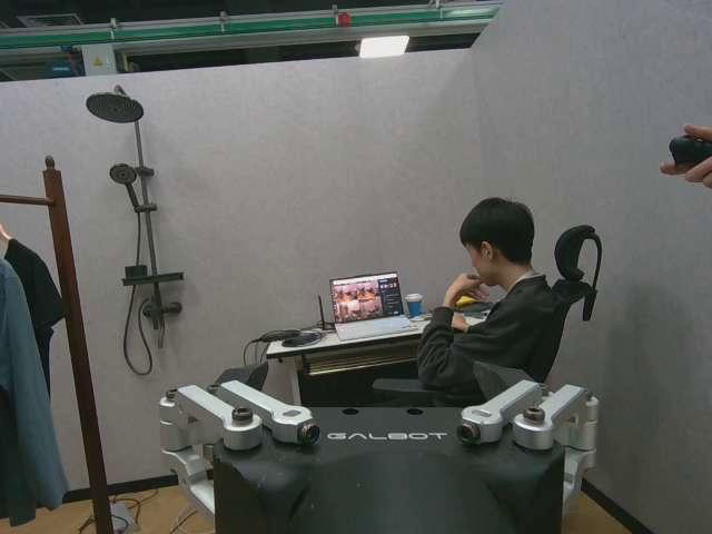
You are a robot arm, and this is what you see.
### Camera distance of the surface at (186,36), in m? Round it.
Roughly 3.7 m.

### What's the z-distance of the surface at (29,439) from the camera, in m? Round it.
Roughly 1.0 m.

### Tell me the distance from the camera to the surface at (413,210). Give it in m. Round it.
Roughly 2.4 m.

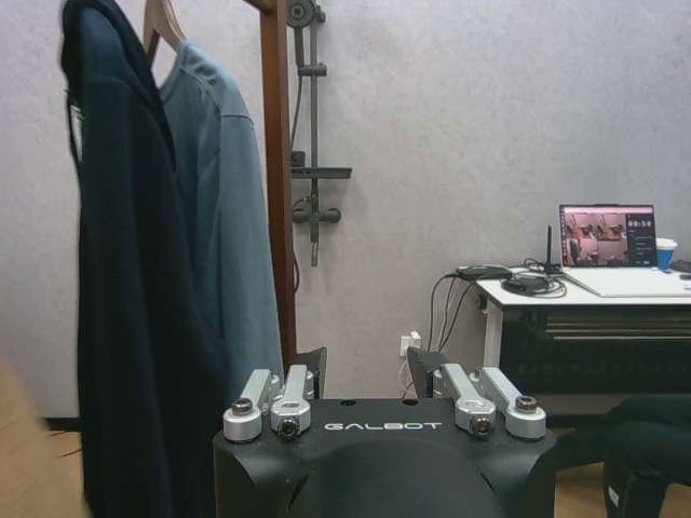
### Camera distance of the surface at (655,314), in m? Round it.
Roughly 1.3 m.

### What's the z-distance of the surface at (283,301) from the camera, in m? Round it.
Roughly 0.9 m.

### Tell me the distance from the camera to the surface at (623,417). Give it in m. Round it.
Roughly 1.2 m.

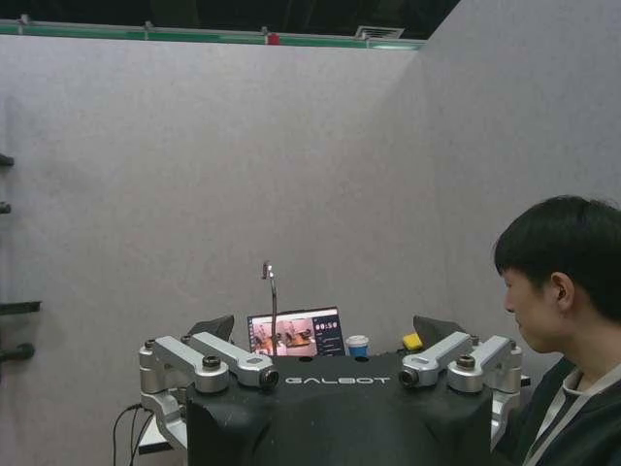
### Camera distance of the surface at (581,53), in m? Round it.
Roughly 1.0 m.

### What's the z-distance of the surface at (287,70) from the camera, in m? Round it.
Roughly 1.7 m.

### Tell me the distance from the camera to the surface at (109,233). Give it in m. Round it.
Roughly 1.5 m.

